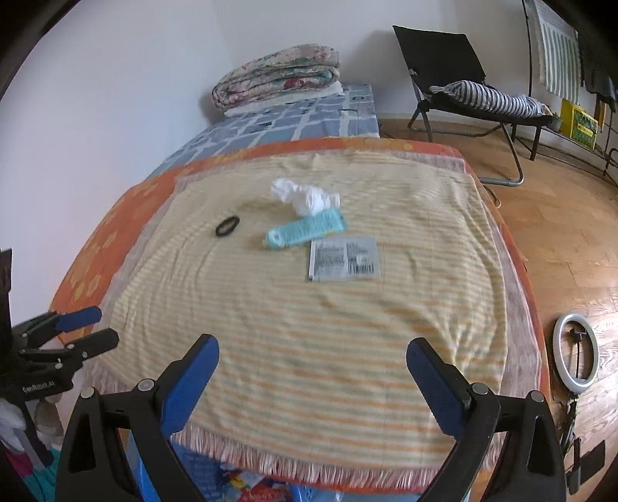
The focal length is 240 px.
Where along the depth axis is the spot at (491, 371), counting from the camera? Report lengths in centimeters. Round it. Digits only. 16
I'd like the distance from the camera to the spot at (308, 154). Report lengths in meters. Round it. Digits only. 0.44
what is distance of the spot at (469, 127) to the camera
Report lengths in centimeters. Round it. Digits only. 123
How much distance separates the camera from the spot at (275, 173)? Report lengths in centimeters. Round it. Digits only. 43
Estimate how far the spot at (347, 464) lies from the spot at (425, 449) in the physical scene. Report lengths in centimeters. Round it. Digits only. 7
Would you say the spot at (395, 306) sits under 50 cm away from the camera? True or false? true
